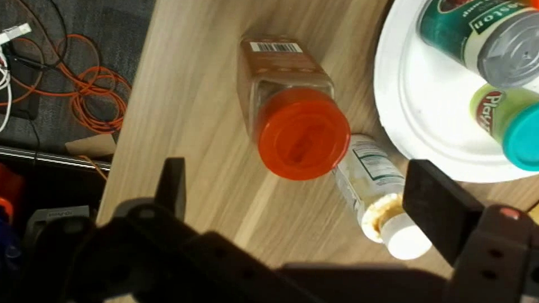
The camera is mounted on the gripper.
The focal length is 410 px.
Prompt: Is the breadth of the red-capped jar smaller than 7 cm?
Response: yes

Prompt: Tell me how far into the scene the green can seen at x=497, y=36 sits, measured from the camera. Measure in centimetres.
Response: 21.5 cm

